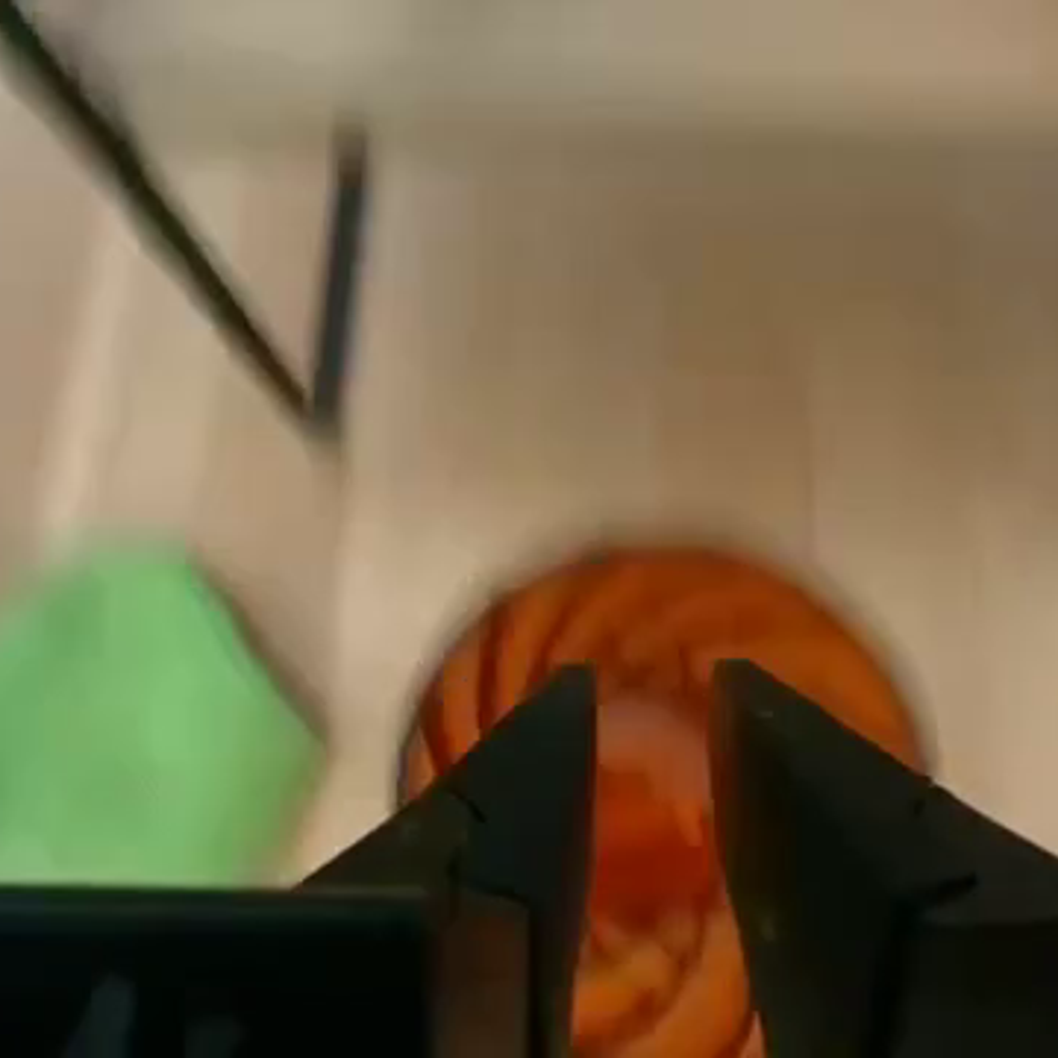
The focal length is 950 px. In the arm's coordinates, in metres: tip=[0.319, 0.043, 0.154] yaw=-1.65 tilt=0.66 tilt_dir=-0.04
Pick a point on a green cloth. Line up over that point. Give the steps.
Green cloth: at (63, 733)
Spot straight below the gripper: (627, 790)
Offset right in the picture ≈ -0.160 m
Offset up in the picture ≈ 0.015 m
Picture right, in the arm's axes = (cos(yaw), sin(yaw)) = (cos(-1.65), sin(-1.65)) = (-0.079, -0.997)
Picture up, in the arm's axes = (-sin(yaw), cos(yaw)) = (0.997, -0.079)
Move = offset right × picture right + offset up × picture up = -0.160 × (-0.079, -0.997) + 0.015 × (0.997, -0.079) = (0.028, 0.158) m
Target = tip + move = (0.319, 0.043) + (0.028, 0.158) = (0.347, 0.201) m
Length of the move = √(0.028² + 0.158²) = 0.160 m
Lined up before the move (within 0.02 m)? 0.160 ≥ 0.02, so no
